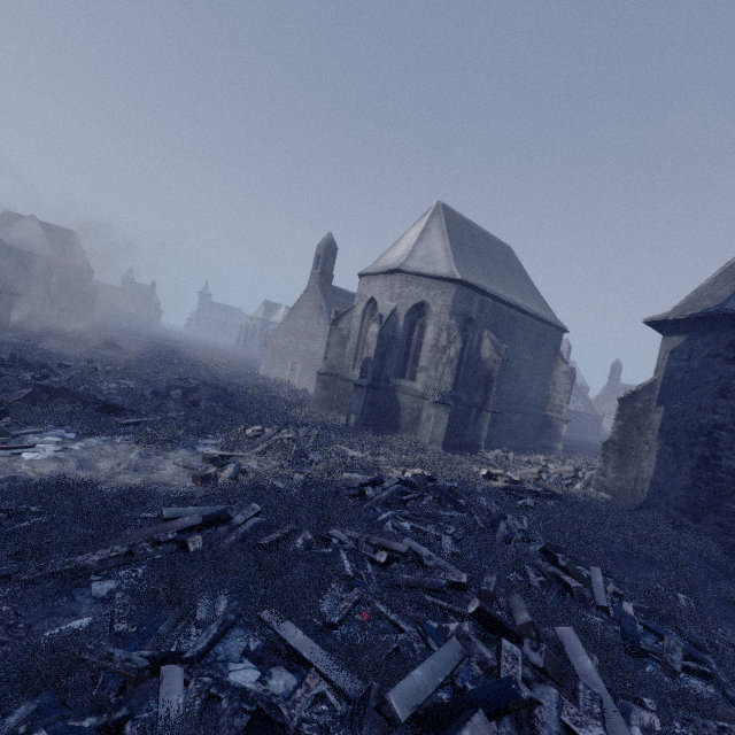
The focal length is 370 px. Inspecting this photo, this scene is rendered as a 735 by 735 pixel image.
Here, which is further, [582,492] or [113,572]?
[582,492]

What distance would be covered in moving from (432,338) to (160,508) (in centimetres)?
1256

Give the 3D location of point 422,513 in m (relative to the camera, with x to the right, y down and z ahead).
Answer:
(1.25, 3.37, 8.45)

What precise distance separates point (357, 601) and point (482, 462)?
11.2 m

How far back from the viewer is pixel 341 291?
31.8 m

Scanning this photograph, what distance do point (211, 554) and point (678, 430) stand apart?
48.6 ft

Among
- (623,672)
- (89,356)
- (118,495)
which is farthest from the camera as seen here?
(89,356)

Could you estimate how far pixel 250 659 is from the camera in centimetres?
380

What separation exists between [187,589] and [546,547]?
20.9 ft

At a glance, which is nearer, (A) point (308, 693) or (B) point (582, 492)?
(A) point (308, 693)

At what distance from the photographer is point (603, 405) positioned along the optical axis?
6125 centimetres

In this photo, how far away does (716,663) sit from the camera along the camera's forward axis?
203 inches

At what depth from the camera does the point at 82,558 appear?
439cm

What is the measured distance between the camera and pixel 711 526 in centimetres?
1084

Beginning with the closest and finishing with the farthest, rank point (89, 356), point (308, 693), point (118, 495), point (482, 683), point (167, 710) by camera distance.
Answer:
point (167, 710), point (308, 693), point (482, 683), point (118, 495), point (89, 356)

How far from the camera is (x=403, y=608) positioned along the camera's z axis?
16.0ft

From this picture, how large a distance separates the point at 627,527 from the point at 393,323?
10.8 m

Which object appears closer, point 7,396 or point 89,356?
point 7,396

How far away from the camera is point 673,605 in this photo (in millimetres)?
6617

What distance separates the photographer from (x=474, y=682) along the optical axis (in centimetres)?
371

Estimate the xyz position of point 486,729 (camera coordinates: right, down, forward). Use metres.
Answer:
(0.93, 2.85, 2.89)

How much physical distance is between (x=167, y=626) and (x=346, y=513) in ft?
12.6

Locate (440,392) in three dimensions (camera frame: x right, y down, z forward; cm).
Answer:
(298, 101, 1500)
